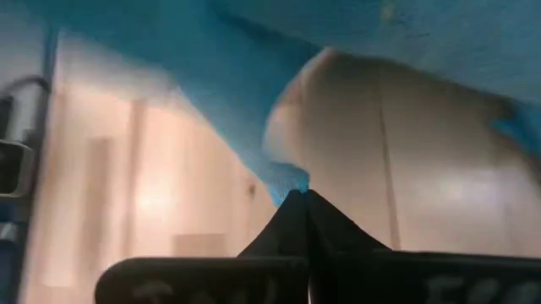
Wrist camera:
<question>Estimate how far from the lens pixel column 505, row 66 is.
A: 6.4 cm B: 12.4 cm C: 23.9 cm</question>
<answer>B</answer>
<question>Estimate how far from the lens pixel column 5, row 162 is.
A: 47.5 cm B: 21.1 cm C: 14.1 cm D: 31.7 cm</question>
<answer>B</answer>
<question>Estimate how far from the lens pixel column 341, row 247 is.
A: 6.2 cm B: 9.3 cm</question>
<answer>A</answer>
<question>Estimate how far from the lens pixel column 186, row 202 is.
A: 9.7 cm B: 17.7 cm</question>
<answer>B</answer>
<question>Estimate how far from the lens pixel column 201, row 154 is.
A: 2.9 cm B: 5.3 cm C: 9.8 cm D: 18.0 cm</question>
<answer>D</answer>
<question>Estimate how far from the lens pixel column 295, row 54 is.
A: 17.2 cm B: 9.0 cm</question>
<answer>A</answer>
<question>Estimate the camera's range to pixel column 34, row 150.
A: 12.6 cm B: 42.5 cm C: 78.3 cm D: 23.1 cm</question>
<answer>D</answer>
<question>Determine the distance from pixel column 295, row 54 to pixel column 505, row 66.
A: 10.6 cm B: 21.9 cm</question>
<answer>A</answer>
